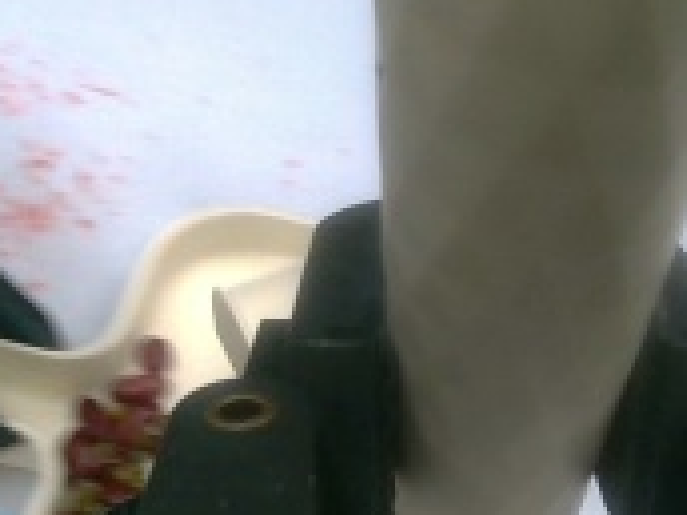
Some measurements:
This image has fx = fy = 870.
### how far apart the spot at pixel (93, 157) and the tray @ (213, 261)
0.071 meters

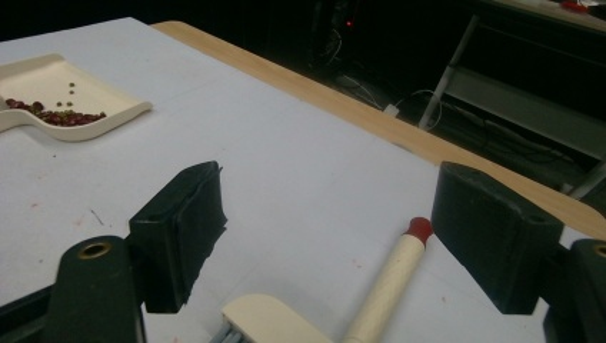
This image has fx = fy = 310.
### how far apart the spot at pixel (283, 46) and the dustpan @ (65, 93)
1.449 meters

